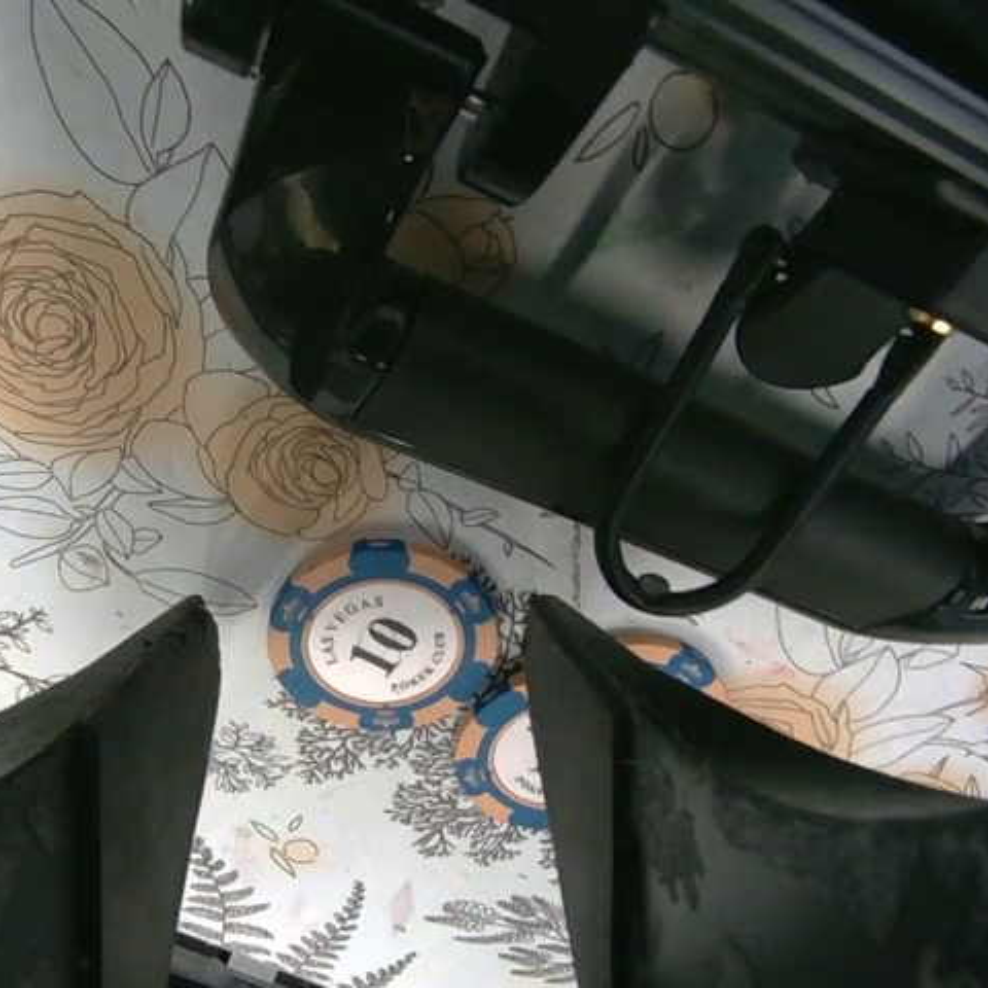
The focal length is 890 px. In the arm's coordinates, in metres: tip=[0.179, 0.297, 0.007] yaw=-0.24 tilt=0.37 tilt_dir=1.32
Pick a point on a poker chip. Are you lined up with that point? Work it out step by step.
Poker chip: pixel (381, 616)
Where the gripper would land: (370, 603)
Gap right in the picture ≈ 0.003 m
Gap up in the picture ≈ -0.002 m
Picture right, in the arm's axes = (cos(yaw), sin(yaw)) = (cos(-0.24), sin(-0.24)) = (0.971, -0.238)
Picture up, in the arm's axes = (-sin(yaw), cos(yaw)) = (0.238, 0.971)
Move = gap right * picture right + gap up * picture up = 0.003 * (0.971, -0.238) + (-0.002) * (0.238, 0.971) = (0.002, -0.003) m
New position = tip + move = (0.179, 0.297) + (0.002, -0.003) = (0.181, 0.294) m
Distance to move = sqrt(0.002^2 + (-0.003)^2) = 0.004 m
Lined up (within 0.02 m)? 0.004 < 0.02, so yes
